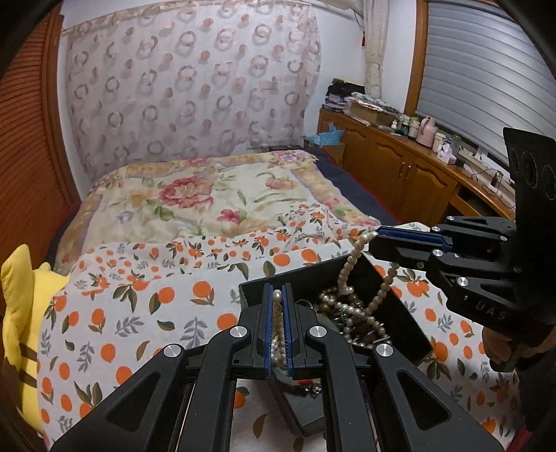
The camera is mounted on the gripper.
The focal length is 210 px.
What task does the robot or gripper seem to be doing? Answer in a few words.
Handling beaded strands at a black box
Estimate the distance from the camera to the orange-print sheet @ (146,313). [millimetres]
It's roughly 187 millimeters from the lens.
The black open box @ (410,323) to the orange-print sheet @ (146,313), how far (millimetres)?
It's about 261 millimeters.
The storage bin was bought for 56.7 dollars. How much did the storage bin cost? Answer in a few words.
56.7 dollars
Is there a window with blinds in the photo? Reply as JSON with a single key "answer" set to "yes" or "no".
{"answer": "yes"}
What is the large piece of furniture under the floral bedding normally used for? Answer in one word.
Sleeping
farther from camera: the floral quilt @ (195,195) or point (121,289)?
I'd go with the floral quilt @ (195,195).
